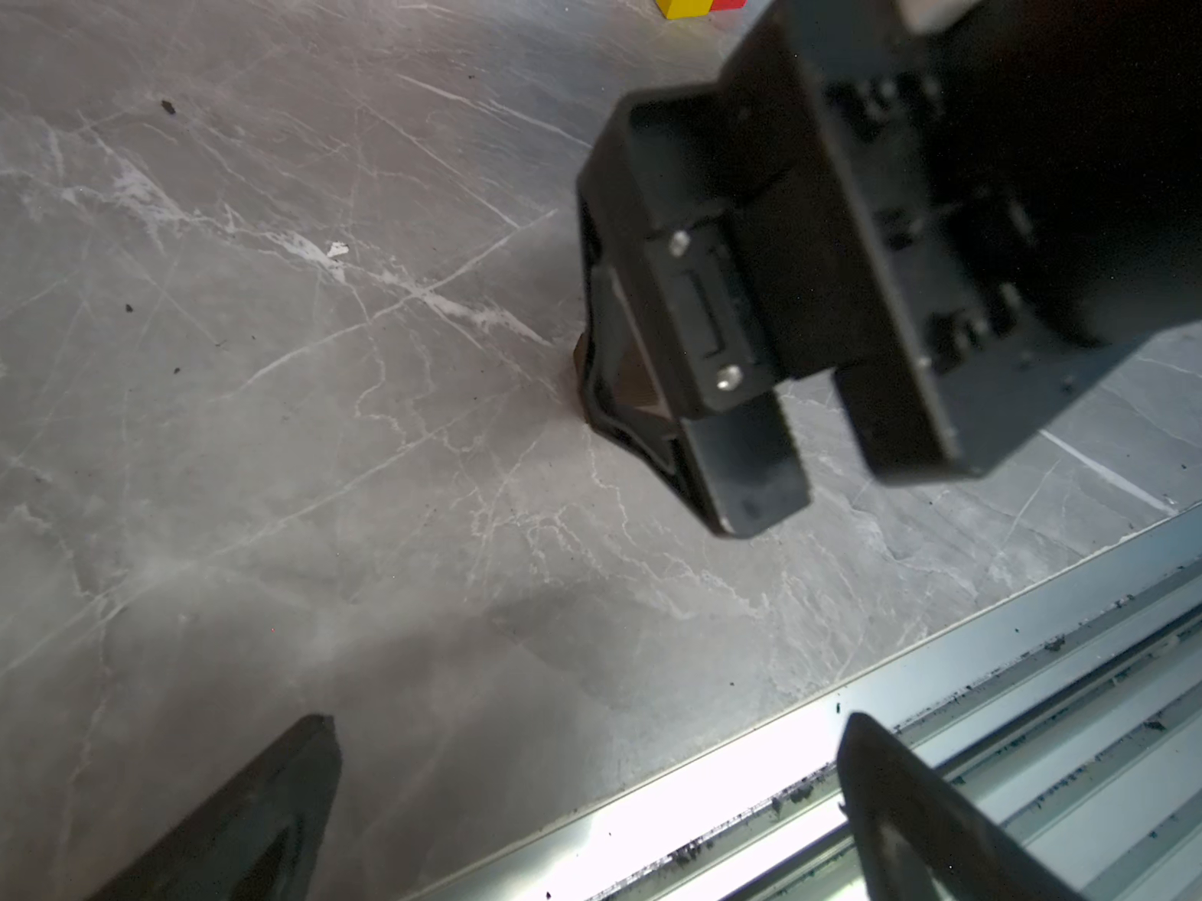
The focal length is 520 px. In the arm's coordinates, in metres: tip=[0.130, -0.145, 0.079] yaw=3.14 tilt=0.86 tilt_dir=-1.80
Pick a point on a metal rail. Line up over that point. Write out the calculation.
Metal rail: pixel (1064, 716)
Spot straight below the gripper: (525, 711)
Offset right in the picture ≈ 0.227 m
Offset up in the picture ≈ -0.009 m
Picture right, in the arm's axes = (cos(yaw), sin(yaw)) = (cos(3.14), sin(3.14)) = (-1.000, 0.002)
Picture up, in the arm's axes = (-sin(yaw), cos(yaw)) = (-0.002, -1.000)
Move = offset right * picture right + offset up * picture up = 0.227 * (-1.000, 0.002) + (-0.009) * (-0.002, -1.000) = (-0.227, 0.009) m
Goal = tip + move = (0.130, -0.145) + (-0.227, 0.009) = (-0.097, -0.136) m
Distance to move = sqrt((-0.227)^2 + 0.009^2) = 0.227 m
Lined up before moving (within 0.02 m)? 0.227 >= 0.02, so no
